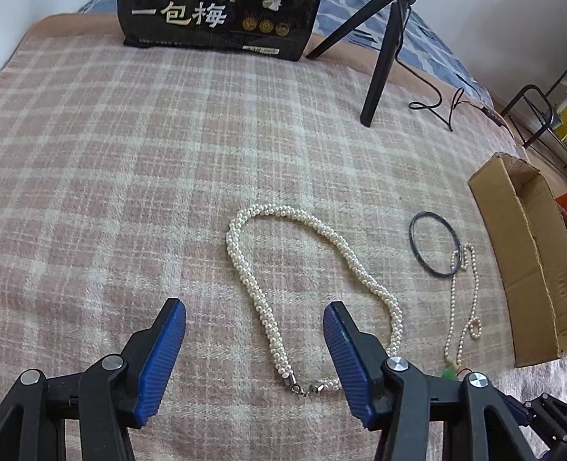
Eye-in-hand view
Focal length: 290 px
Please verify whether the lens is less than 200 mm from the black snack bag at [222, 2].
Answer: No
Please verify whether the lens is less than 250 mm from the point at [281, 394].
Answer: Yes
Please verify whether the lens is less than 90 mm from the point at [192, 196].
Answer: No
Please verify whether the lens is less than 300 mm from the point at [438, 334].
Answer: Yes
Please verify whether the lens is less than 400 mm from the point at [424, 208].
Answer: Yes
Please verify whether the lens is less than 400 mm from the point at [269, 79].
Answer: Yes
Give an estimate of the distance between the point at [444, 398] and the black snack bag at [222, 2]. Give it in millimetres.
Answer: 376
